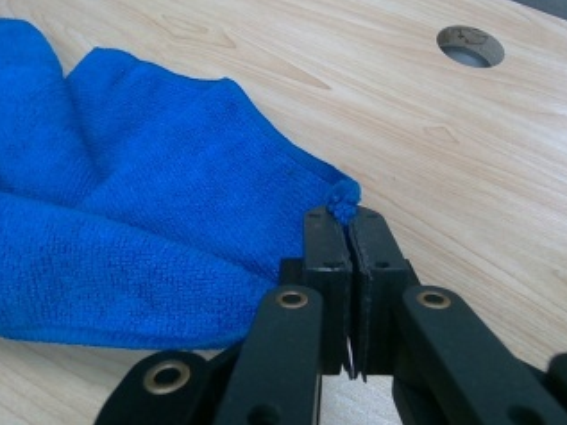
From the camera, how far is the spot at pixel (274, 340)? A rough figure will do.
6 centimeters

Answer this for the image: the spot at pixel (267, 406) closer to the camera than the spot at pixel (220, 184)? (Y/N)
Y

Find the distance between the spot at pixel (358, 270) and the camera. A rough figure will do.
8 centimeters

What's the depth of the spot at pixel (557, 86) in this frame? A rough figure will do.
25 centimeters

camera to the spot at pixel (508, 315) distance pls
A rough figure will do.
17 centimeters

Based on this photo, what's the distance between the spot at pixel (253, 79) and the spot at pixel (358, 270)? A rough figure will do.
19 centimeters

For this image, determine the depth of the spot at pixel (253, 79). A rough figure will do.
24 centimeters

